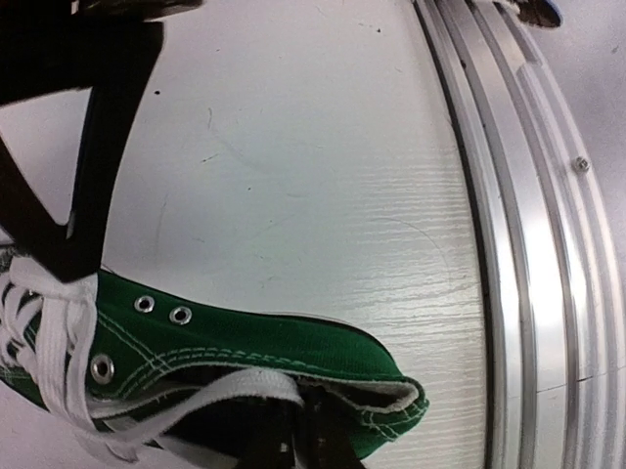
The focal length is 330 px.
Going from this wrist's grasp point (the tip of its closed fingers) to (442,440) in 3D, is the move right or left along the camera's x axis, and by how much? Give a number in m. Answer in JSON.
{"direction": "right", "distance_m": 0.066}

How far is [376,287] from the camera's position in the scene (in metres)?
0.15

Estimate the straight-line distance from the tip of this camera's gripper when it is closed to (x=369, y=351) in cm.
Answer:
2.7

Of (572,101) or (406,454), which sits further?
(572,101)

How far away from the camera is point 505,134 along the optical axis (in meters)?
0.17

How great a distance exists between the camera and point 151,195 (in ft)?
0.58

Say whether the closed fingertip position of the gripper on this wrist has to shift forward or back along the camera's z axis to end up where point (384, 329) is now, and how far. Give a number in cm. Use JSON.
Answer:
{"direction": "forward", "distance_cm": 5.5}

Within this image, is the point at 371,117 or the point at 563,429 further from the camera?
the point at 371,117

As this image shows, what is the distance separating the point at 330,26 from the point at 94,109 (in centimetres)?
20.7

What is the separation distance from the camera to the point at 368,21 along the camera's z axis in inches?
8.55

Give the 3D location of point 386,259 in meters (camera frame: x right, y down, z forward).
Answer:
(0.040, 0.015, 0.159)

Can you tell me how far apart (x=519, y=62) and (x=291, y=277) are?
21.8 centimetres

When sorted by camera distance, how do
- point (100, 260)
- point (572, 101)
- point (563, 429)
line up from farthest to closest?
point (572, 101)
point (563, 429)
point (100, 260)

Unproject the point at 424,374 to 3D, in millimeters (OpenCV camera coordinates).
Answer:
(57, 69, 140)

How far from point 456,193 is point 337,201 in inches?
2.59

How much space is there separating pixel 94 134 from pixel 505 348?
18.0 cm

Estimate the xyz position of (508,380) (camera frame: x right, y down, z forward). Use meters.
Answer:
(0.097, 0.073, 0.128)

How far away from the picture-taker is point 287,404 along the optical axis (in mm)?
80

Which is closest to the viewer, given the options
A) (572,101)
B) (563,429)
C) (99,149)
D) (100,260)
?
(99,149)

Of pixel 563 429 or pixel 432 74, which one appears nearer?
pixel 563 429

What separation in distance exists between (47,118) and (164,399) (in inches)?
10.00

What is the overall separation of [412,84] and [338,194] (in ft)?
0.31

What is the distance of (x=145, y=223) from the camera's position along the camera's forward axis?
0.17 meters

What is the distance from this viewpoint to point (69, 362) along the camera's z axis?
86 mm

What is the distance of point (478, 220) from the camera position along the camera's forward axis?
6.33 inches

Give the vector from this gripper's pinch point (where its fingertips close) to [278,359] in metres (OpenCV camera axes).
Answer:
(-0.008, -0.012, 0.002)

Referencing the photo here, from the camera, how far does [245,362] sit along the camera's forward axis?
9.2 centimetres
